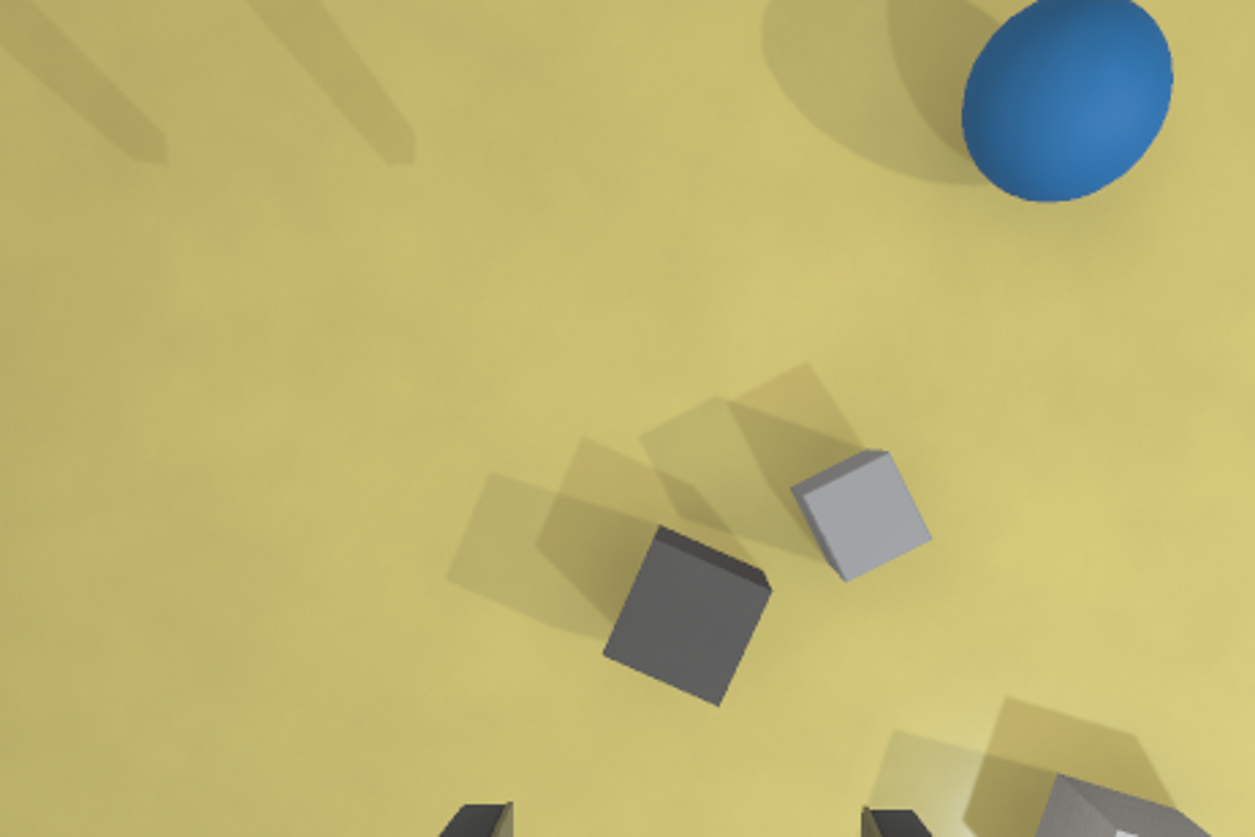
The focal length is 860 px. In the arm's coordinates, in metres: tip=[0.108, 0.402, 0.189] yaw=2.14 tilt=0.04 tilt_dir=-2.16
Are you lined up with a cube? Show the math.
Cube: pixel (688, 615)
Where the gripper would land: (694, 635)
Error right in the image ≈ -0.002 m
Error up in the image ≈ 0.006 m
Image right, in the arm's axes = (cos(yaw), sin(yaw)) = (cos(2.14), sin(2.14)) = (-0.539, 0.842)
Image up, in the arm's axes = (-sin(yaw), cos(yaw)) = (-0.842, -0.539)
Move = error right × image right + error up × image up = -0.002 × (-0.539, 0.842) + 0.006 × (-0.842, -0.539) = (-0.004, -0.005) m
Goal = tip + move = (0.108, 0.402) + (-0.004, -0.005) = (0.104, 0.397) m
Length of the move = √((-0.004)² + (-0.005)²) = 0.006 m
Lined up (within 0.02 m)? 0.006 < 0.02, so yes
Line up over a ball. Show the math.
Ball: pixel (1066, 96)
Where the gripper would land: (694, 635)
Error right in the image ≈ 0.099 m
Error up in the image ≈ 0.151 m
Image right, in the arm's axes = (cos(yaw), sin(yaw)) = (cos(2.14), sin(2.14)) = (-0.539, 0.842)
Image up, in the arm's axes = (-sin(yaw), cos(yaw)) = (-0.842, -0.539)
Move = error right × image right + error up × image up = 0.099 × (-0.539, 0.842) + 0.151 × (-0.842, -0.539) = (-0.181, 0.002) m
Goal = tip + move = (0.108, 0.402) + (-0.181, 0.002) = (-0.073, 0.404) m
Length of the move = √((-0.181)² + 0.002²) = 0.181 m
Lined up already (within 0.02 m)? 0.181 ≥ 0.02, so no
